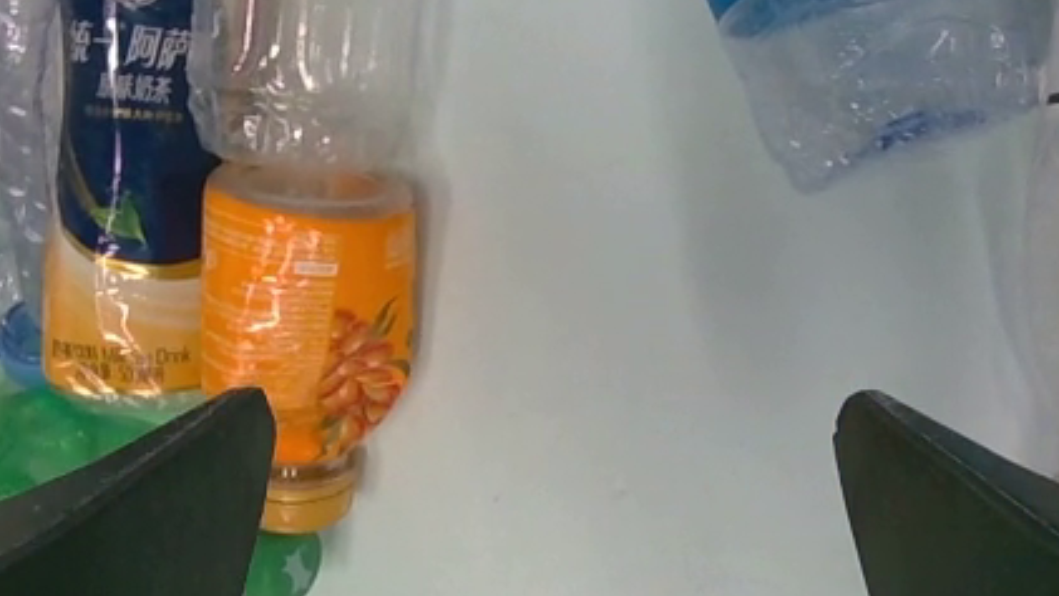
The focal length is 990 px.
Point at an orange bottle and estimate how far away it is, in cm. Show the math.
Location: (310, 255)
Endpoints: (202, 348), (413, 348)
Apparent size = 413 - 202 = 211 px
Real size ≈ 6.4 cm
Depth = focal length * real size / apparent size = 990 * 6.4 / 211 = 30.0 cm
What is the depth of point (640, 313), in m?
0.29
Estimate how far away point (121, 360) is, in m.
0.31
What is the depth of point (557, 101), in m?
0.29
